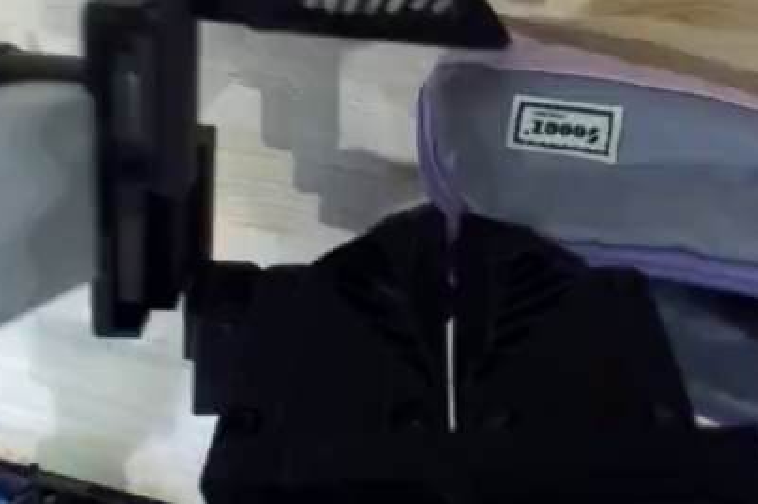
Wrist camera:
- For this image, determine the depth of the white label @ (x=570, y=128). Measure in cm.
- approximately 24 centimetres
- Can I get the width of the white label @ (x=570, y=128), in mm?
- approximately 19 millimetres
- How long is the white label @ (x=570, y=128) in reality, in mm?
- approximately 38 millimetres
